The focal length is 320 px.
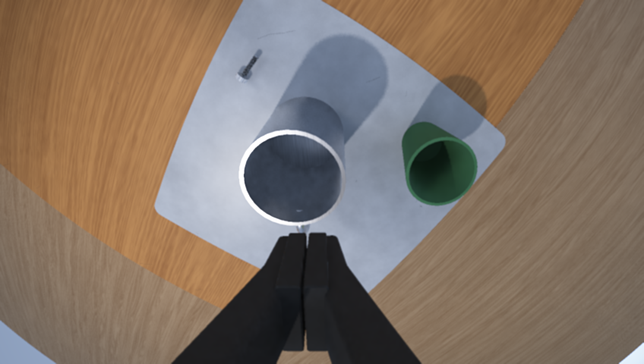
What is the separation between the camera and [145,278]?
1533 millimetres

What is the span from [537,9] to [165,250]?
1.954ft

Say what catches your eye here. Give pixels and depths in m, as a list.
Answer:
- mug (296,164): 0.362 m
- bolt (246,70): 0.308 m
- cup (437,164): 0.337 m

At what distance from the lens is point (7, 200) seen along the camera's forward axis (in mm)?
1367

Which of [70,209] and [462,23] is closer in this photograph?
[462,23]

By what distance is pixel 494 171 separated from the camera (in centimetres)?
114.0

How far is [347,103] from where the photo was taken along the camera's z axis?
12.99 inches

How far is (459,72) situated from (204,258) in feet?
1.385

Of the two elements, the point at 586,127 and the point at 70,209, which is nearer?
the point at 70,209

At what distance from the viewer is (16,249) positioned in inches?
62.55

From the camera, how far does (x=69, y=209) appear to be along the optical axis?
1.389 ft

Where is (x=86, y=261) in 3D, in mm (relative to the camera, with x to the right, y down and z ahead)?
(-1419, 479, 1524)

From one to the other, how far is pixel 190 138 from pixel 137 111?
0.080 metres

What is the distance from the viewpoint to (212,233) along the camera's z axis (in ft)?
1.381

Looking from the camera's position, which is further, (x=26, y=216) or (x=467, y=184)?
(x=26, y=216)

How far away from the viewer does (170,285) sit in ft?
5.047

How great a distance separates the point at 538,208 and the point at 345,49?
1345mm

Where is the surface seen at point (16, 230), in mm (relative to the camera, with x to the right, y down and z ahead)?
(-2135, 337, 1485)
